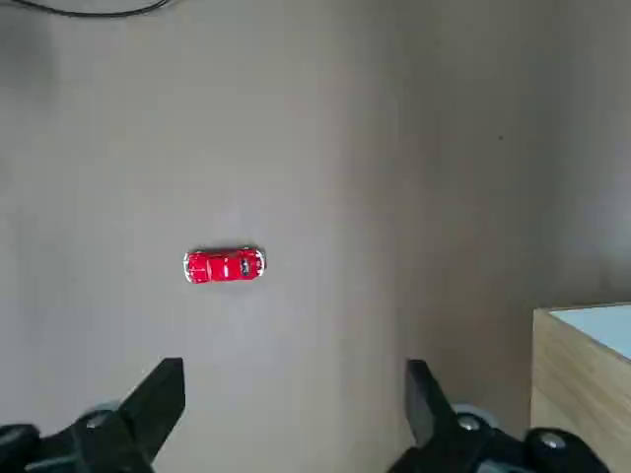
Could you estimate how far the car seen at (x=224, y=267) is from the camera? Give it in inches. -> 21.4 inches or so.
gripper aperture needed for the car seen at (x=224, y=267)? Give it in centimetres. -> I'd put it at 5.2 centimetres.
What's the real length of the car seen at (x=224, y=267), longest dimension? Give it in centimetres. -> I'd guess 11.8 centimetres.
